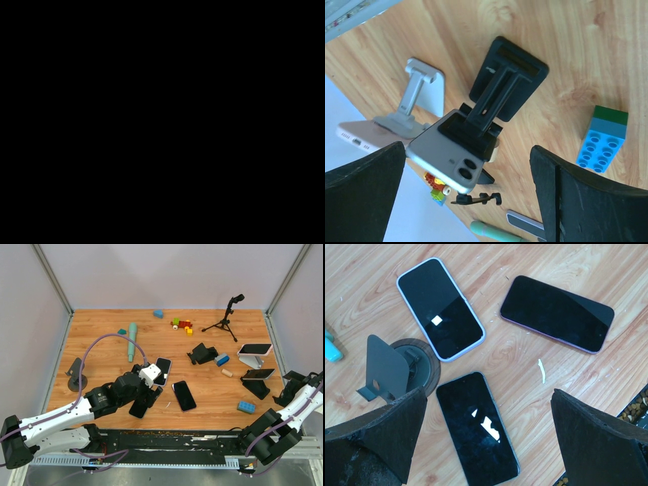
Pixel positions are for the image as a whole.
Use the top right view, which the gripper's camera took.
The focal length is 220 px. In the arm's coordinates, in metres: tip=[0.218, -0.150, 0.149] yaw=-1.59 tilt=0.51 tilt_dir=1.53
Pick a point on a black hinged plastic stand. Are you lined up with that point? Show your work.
Black hinged plastic stand: pixel (516, 66)
Spot straight below the gripper: (533, 50)
Offset right in the image ≈ -0.009 m
Offset up in the image ≈ -0.008 m
Image right, in the arm's axes = (cos(yaw), sin(yaw)) = (cos(-1.59), sin(-1.59)) = (-0.019, -1.000)
Image up, in the arm's axes = (-sin(yaw), cos(yaw)) = (1.000, -0.019)
Move = offset right * image right + offset up * image up = -0.009 * (-0.019, -1.000) + (-0.008) * (1.000, -0.019) = (-0.008, 0.009) m
Target = tip + move = (0.218, -0.150) + (-0.008, 0.009) = (0.210, -0.141) m
Distance to move = sqrt((-0.008)^2 + 0.009^2) = 0.012 m
Lined up (within 0.02 m)? 0.012 < 0.02, so yes
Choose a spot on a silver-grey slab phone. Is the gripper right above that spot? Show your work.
Silver-grey slab phone: pixel (435, 151)
Spot straight below the gripper: (533, 50)
Offset right in the image ≈ -0.039 m
Offset up in the image ≈ -0.046 m
Image right, in the arm's axes = (cos(yaw), sin(yaw)) = (cos(-1.59), sin(-1.59)) = (-0.019, -1.000)
Image up, in the arm's axes = (-sin(yaw), cos(yaw)) = (1.000, -0.019)
Move = offset right * image right + offset up * image up = -0.039 * (-0.019, -1.000) + (-0.046) * (1.000, -0.019) = (-0.045, 0.040) m
Target = tip + move = (0.218, -0.150) + (-0.045, 0.040) = (0.173, -0.110) m
Distance to move = sqrt((-0.045)^2 + 0.040^2) = 0.060 m
Lined up (within 0.02 m)? 0.060 >= 0.02, so no
